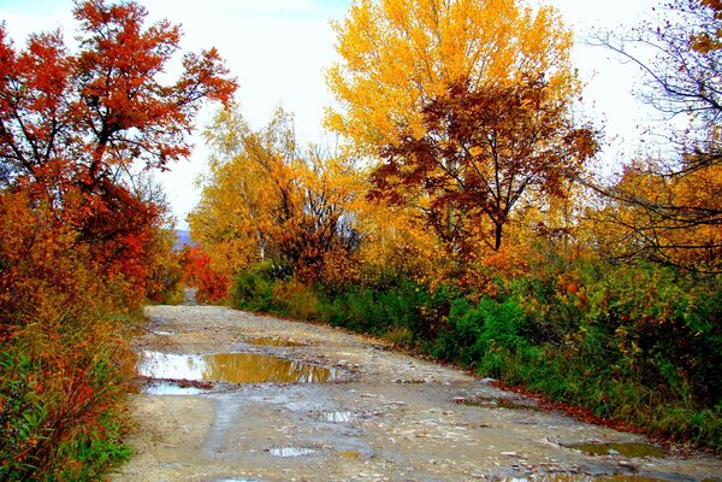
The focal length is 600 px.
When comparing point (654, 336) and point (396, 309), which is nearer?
point (654, 336)

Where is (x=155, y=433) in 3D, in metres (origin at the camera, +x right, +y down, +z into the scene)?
(-2.12, 1.99, 6.26)

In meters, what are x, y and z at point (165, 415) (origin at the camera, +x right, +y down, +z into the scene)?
(-2.29, 2.04, 7.08)

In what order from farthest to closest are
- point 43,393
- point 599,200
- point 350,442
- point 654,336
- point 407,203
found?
point 407,203
point 599,200
point 654,336
point 350,442
point 43,393

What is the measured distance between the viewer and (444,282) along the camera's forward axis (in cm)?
1277

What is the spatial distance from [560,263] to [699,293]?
123 inches

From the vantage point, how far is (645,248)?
21.5 ft

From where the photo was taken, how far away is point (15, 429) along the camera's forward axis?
4.18 meters

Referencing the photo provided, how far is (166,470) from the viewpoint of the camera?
517 centimetres

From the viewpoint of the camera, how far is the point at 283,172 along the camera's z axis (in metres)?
21.9

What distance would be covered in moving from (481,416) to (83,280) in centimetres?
510

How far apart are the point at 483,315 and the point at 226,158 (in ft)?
89.3

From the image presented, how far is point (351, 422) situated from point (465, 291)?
6.08 m

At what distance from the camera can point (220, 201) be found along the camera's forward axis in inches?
1407

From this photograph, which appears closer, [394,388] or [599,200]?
[394,388]

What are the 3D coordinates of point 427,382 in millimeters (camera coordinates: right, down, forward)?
(1089, 2306, 9859)

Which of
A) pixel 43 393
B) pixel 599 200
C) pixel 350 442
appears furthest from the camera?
pixel 599 200

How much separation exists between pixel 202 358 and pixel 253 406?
4403 mm

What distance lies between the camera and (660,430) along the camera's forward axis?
7.00 metres

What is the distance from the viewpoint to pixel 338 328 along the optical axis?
18.5m

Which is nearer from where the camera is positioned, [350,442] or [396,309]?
[350,442]

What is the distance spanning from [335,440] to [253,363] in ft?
18.0

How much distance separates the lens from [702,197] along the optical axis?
8070mm
